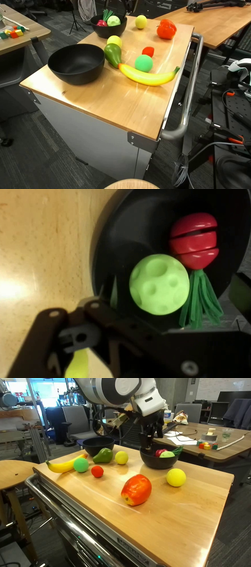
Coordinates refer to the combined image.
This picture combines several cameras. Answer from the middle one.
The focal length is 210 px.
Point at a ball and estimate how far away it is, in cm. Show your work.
Pixel: (159, 284)
Edges: (159, 253), (159, 315)
Apparent span = 315 - 253 = 62 px
Actual span ≈ 6.3 cm
Distance = focal length * actual span / apparent span = 210 * 6.3 / 62 = 21.3 cm
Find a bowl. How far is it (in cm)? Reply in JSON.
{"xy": [137, 220], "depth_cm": 22.3}
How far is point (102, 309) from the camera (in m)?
0.109
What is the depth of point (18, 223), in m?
0.173
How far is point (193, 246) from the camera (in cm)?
21.7
